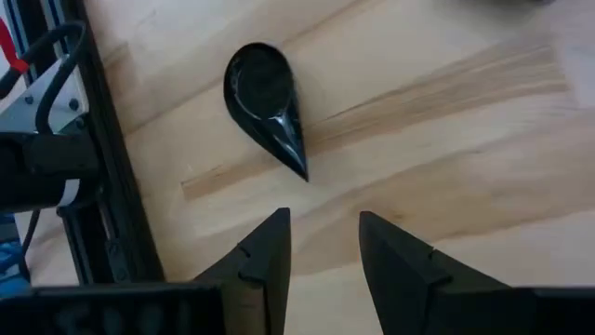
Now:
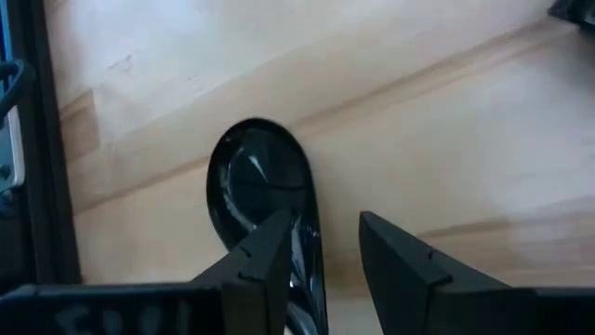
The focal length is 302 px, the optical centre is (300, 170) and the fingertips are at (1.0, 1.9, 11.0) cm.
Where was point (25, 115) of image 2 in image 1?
[81, 63]
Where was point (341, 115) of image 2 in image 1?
[311, 34]
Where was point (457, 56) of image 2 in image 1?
out of view
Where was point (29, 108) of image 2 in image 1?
[83, 57]
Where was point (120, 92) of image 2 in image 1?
[150, 41]
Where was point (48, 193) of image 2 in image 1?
[105, 120]
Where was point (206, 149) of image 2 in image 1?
[220, 72]
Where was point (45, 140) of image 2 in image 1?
[96, 83]
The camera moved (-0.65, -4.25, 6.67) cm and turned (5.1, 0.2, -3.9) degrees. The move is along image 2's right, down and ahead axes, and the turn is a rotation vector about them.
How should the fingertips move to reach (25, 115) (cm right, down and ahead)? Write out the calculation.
In image 1: (81, 63)
Lens distortion: small
Without the rotation = (81, 63) rotated by (-5.1, -0.2, 3.9) degrees = (92, 78)
Parallax in x = 92 - 25 = 67 px
Pixels from centre = 92 - 300 = -208 px
Depth = (focal length × move right - pixels from centre × move ahead) / parallax = (302 × (-0.65) - (-208) × 6.67) / 67 = (-196.3 - (-1387.36)) / 67 = 1191.06 / 67 = 17.8 cm
Right of the camera ≈ -16.4 cm
Down from the camera ≈ -3.2 cm
Offset = (right, down, depth) - fingertips = (-16.4, -3.2, 17.8) - (1.0, 1.9, 11.0) = (-17.4, -5.1, 6.8) cm
Between the fingers? no
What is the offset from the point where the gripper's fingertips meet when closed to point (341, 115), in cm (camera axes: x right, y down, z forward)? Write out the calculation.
In image 1: (311, 34)
Lens distortion: small
Without the rotation = (311, 34) rotated by (-5.1, -0.2, 3.9) degrees = (318, 66)
Parallax in y = 66 - 115 = -49 px
Pixels from centre = 66 - 170 = -104 px
Depth = (focal length × move down - pixels from centre × move ahead) / parallax = (302 × (-4.25) - (-104) × 6.67) / (-49) = (-1283.5 - (-693.68)) / (-49) = -589.82 / (-49) = 12.0 cm
Right of the camera = (x - centre x) × depth / focal length = (341 - 300) × 12.0 / 302 = 1.6 cm
Down from the camera = (y - centre y) × depth / focal length = (115 - 170) × 12.0 / 302 = -2.2 cm
Offset = (right, down, depth) - fingertips = (1.6, -2.2, 12.0) - (1.0, 1.9, 11.0) = (0.6, -4.1, 1.0) cm
Between the fingers? no
